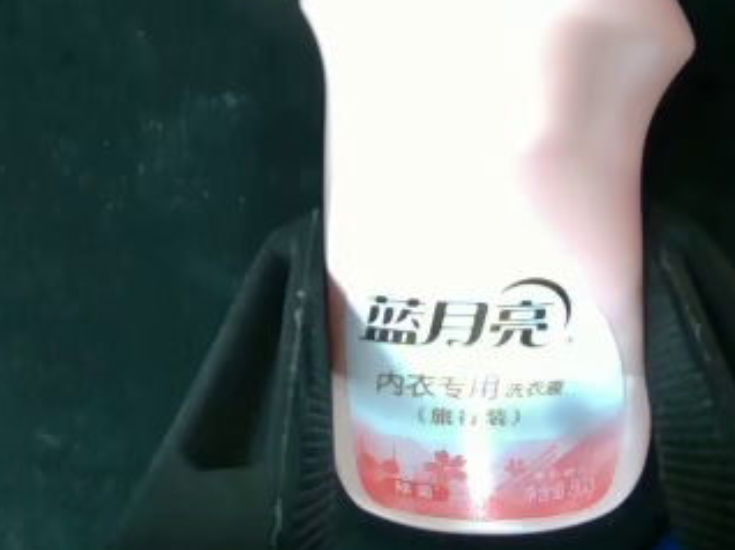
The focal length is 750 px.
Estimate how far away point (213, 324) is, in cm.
13.5
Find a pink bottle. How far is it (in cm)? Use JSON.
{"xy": [500, 24], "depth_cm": 8.6}
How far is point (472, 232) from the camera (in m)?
0.094
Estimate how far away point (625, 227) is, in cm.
10.0
